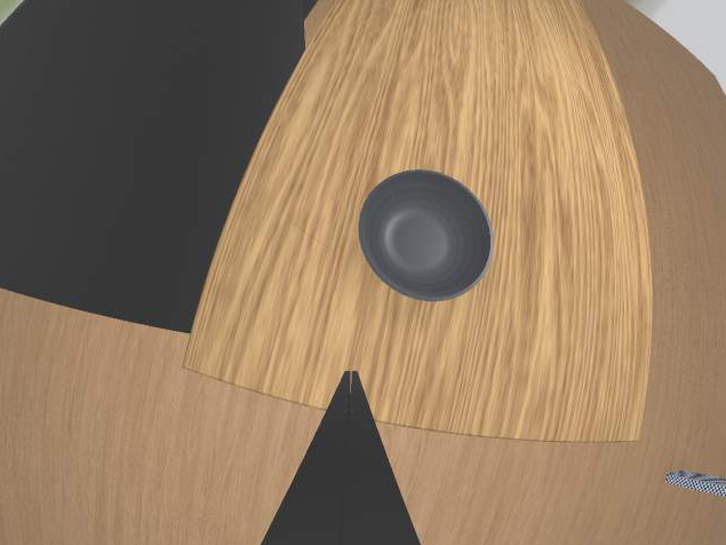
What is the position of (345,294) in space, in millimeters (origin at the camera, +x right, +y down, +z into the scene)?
(-15, 20, 295)

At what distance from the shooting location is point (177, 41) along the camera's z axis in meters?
0.487

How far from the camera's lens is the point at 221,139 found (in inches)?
32.91

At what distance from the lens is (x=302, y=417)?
102.6cm

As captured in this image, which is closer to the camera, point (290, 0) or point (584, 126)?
point (584, 126)

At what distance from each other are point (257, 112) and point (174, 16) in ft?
1.938

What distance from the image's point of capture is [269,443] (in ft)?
3.256

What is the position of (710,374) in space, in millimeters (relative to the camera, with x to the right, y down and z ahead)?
(2137, 626, 1187)

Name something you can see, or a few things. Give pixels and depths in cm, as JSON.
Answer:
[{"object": "bowl", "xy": [425, 235], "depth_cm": 31.0}]

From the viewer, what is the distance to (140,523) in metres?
0.842

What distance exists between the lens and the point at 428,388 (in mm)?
280

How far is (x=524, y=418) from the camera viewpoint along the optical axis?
0.915 feet

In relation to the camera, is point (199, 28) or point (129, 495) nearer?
point (199, 28)

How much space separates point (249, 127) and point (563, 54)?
3.066ft

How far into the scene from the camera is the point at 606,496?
1.001 meters

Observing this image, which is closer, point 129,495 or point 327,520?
point 327,520

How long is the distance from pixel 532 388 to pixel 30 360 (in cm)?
180.7

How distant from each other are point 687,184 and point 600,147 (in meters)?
2.295
